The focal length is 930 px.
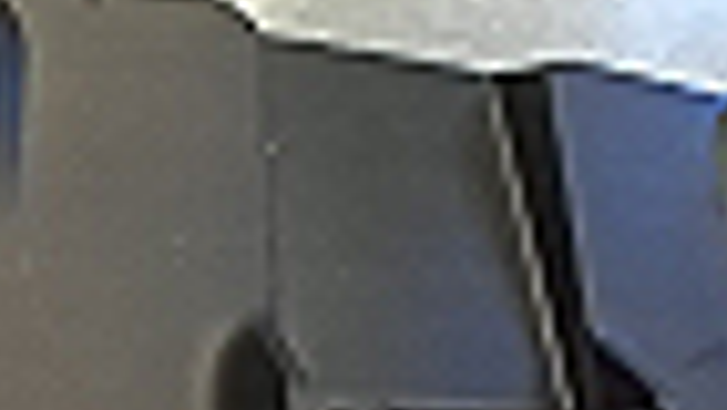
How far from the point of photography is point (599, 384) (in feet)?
1.753

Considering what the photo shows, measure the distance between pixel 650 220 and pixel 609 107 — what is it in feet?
0.259

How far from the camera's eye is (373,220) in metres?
0.553

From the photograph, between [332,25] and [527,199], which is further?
[332,25]

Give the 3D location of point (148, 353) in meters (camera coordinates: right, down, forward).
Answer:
(-0.101, 0.070, 0.427)

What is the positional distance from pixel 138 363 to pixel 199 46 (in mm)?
179

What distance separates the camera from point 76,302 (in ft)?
1.400

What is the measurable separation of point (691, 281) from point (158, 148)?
1.105 ft

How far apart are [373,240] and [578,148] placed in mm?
146

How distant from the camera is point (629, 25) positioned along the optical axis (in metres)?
1.051

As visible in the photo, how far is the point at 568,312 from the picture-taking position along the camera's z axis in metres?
0.553

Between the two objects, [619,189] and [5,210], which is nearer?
[5,210]

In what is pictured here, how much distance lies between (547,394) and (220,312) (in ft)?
0.701

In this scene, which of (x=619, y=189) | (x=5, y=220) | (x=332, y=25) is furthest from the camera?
(x=332, y=25)

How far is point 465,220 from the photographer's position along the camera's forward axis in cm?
58.2

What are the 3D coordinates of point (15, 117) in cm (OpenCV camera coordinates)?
(-16.9, -4.2, 45.0)

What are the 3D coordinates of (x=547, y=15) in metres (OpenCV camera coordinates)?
(0.192, -0.197, 1.008)

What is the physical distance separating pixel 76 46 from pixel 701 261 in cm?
39.6

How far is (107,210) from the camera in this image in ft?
1.476

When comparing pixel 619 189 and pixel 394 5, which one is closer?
pixel 619 189

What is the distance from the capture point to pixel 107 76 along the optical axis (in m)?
0.478

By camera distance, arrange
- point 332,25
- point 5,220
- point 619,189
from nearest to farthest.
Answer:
point 5,220 < point 619,189 < point 332,25

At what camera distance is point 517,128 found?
620 mm
